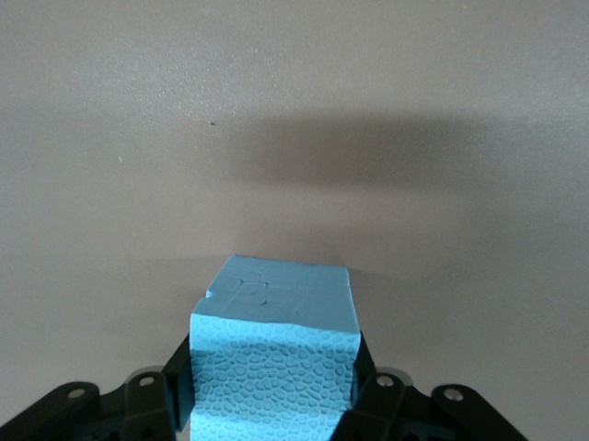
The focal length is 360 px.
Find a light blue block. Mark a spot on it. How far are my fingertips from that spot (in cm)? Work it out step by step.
Where the fingertips would meet: pixel (275, 358), depth ~ 16.4 cm
Light blue block: pixel (274, 331), depth ~ 12.3 cm
Forward = object depth - fingertip depth = 12.3 - 16.4 = -4.1 cm
Right of the fingertips ~ 0.2 cm
Down from the fingertips ~ -2.5 cm
Straight-line distance = sqrt(forward**2 + right**2 + down**2) = sqrt((-4.1)**2 + 0.2**2 + (-2.5)**2) = 4.8 cm
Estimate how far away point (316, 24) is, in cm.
14.9
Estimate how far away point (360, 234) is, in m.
0.173
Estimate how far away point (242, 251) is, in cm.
17.8
